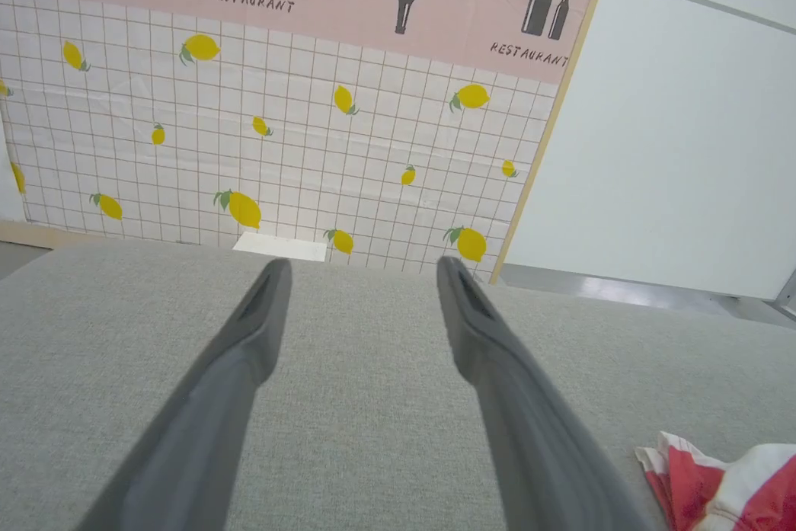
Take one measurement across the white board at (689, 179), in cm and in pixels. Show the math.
True size ≈ 78.9 cm
Endpoints: (656, 282), (741, 18)
Size in the image = √((741 - 656)² + (282 - 18)²) = 277 px
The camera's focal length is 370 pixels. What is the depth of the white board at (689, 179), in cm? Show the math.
Depth = focal length · true size / size in the image = 370 · 78.9 / 277 = 105.4 cm
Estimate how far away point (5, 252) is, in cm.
98.6
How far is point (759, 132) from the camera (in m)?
1.009
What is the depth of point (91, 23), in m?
0.757
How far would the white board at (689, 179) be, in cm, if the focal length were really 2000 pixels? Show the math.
Depth = focal length · true size / size in the image = 2000 · 78.9 / 277 = 569.7 cm
